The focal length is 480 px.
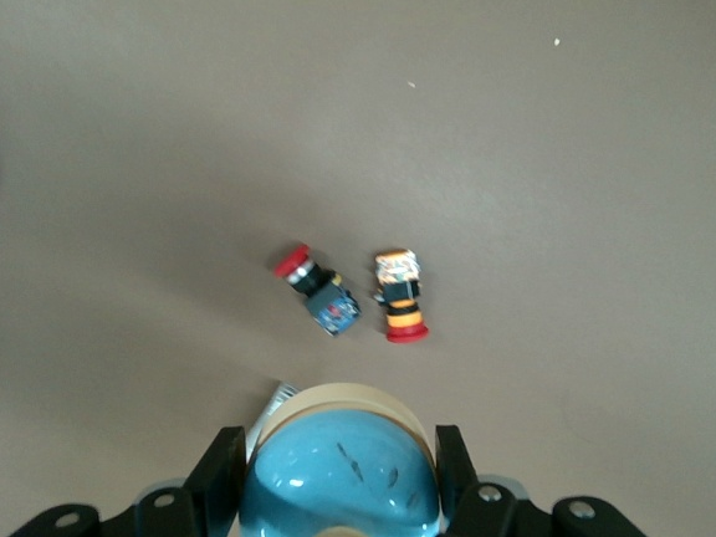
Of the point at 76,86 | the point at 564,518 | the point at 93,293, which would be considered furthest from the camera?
the point at 93,293

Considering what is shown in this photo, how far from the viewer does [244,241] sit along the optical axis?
0.428 meters

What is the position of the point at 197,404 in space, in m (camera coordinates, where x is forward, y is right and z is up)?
(0.455, -0.151, -0.128)

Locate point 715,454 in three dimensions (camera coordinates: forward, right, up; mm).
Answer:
(469, 359, -187)

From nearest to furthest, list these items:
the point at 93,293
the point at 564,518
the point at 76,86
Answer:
the point at 564,518 < the point at 76,86 < the point at 93,293

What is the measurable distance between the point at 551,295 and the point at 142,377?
1.269ft

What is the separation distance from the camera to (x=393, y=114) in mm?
411

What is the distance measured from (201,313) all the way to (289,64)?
231mm

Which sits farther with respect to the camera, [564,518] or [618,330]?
[618,330]

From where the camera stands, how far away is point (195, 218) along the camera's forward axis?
42.4 cm

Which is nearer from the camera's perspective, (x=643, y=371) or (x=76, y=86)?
(x=76, y=86)

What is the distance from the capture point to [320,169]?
41.8cm

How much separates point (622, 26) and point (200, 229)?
0.401m

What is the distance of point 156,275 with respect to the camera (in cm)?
43.3

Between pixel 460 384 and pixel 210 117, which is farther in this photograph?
pixel 460 384

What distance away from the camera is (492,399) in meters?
0.457

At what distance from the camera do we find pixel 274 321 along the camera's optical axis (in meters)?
0.441

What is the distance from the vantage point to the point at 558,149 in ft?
1.367

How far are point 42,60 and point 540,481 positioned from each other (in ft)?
1.938

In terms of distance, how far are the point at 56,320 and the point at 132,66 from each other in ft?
0.768

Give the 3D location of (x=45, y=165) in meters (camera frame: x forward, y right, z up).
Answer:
(0.415, -0.267, 0.088)

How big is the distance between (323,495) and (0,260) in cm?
43.7

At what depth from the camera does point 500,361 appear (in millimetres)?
450
